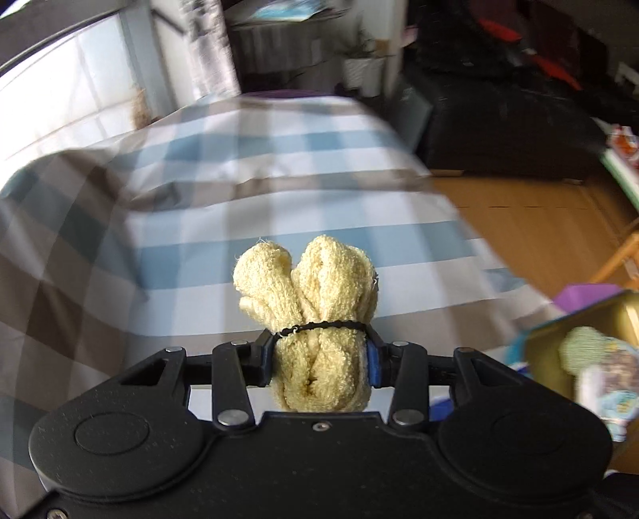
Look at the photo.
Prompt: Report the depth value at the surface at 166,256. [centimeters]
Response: Approx. 34.3 cm.

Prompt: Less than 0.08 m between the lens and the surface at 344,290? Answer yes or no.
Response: No.

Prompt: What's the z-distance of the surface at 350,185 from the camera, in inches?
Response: Approx. 15.8 in.

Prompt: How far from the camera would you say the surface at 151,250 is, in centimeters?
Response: Approx. 34.3 cm.

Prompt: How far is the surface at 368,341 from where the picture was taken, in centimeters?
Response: Approx. 11.5 cm.

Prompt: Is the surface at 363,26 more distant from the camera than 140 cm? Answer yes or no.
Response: No.

